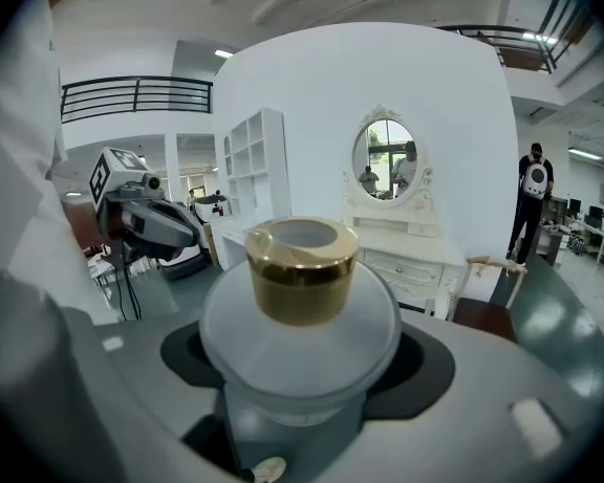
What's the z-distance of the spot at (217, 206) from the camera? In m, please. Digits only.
2.326
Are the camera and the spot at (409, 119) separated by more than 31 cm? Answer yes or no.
Yes.
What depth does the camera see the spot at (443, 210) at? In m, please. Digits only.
0.833
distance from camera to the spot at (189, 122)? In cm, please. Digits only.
220.1
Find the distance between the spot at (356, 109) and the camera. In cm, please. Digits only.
95.5
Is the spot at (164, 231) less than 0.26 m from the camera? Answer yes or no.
Yes.
